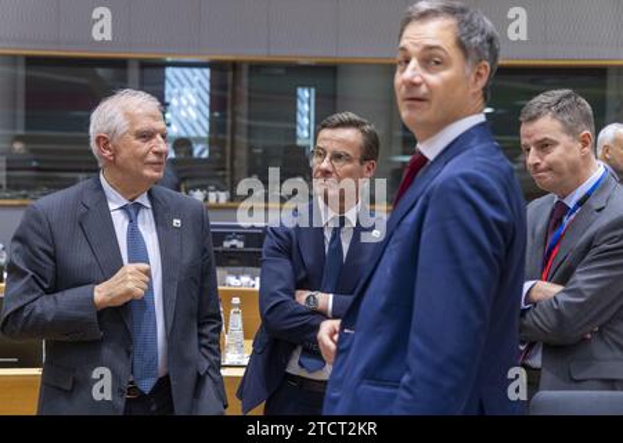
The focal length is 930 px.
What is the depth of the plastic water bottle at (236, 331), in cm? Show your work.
Endpoints: (235, 297), (235, 365)
Physical span ≈ 29.5 cm
Span in the image = 365 − 297 = 68 px
Distance from the camera = focal length × physical span / span in the image = 930 × 29.5 / 68 = 403.5 cm
